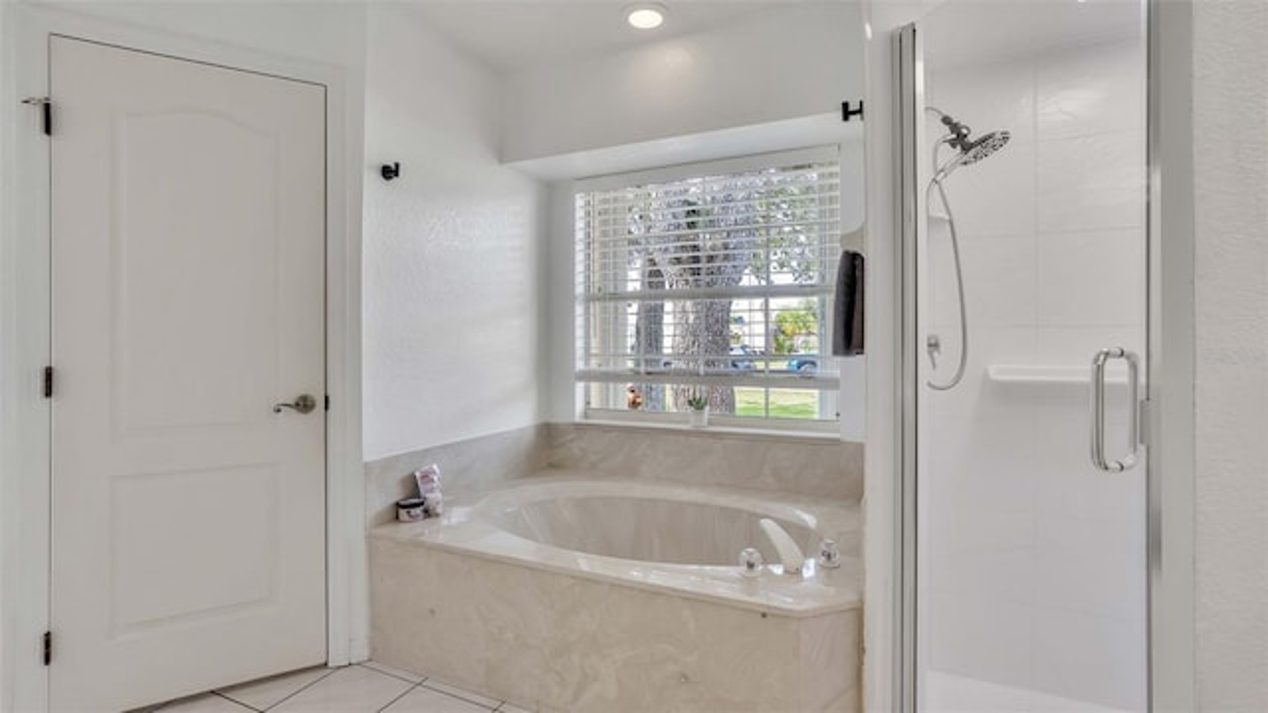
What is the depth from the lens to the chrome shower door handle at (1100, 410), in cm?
188.9
